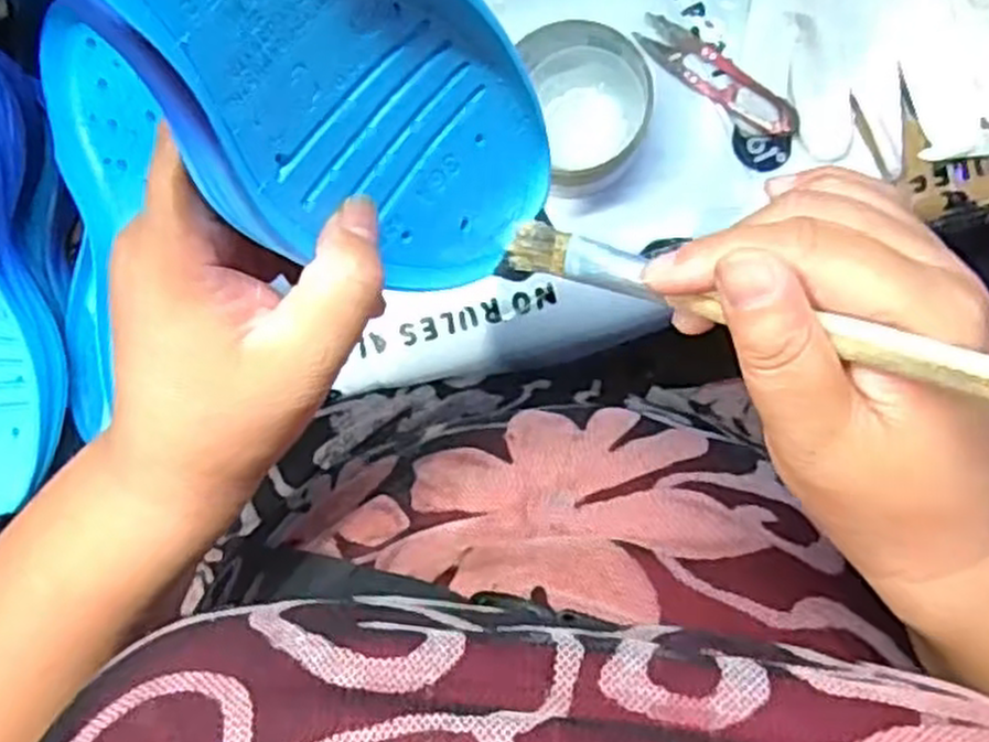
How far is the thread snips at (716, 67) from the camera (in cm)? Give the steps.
Edges: (645, 19), (795, 133)
Actual span ≈ 10.5 cm
Apparent span = √((795 - 645)² + (133 - 19)²) = 188 px
Focal length ≈ 870 px
Distance from the camera = focal length × actual span / apparent span = 870 × 10.5 / 188 = 48.6 cm
